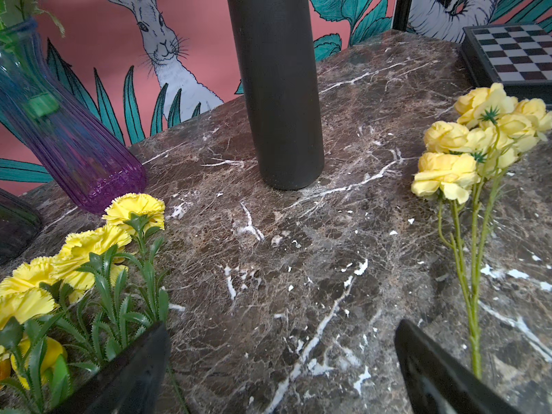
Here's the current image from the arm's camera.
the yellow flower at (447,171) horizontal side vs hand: Right
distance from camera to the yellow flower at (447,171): 248 millimeters
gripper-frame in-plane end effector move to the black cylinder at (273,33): 6 millimeters to the left; 119 millimeters up
